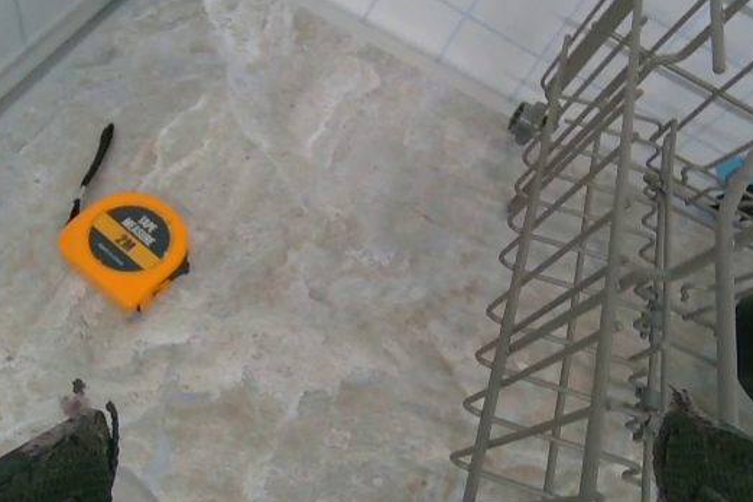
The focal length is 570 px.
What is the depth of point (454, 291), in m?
0.38
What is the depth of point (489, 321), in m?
0.37
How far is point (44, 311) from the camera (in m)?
0.29
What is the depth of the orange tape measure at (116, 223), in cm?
29.3
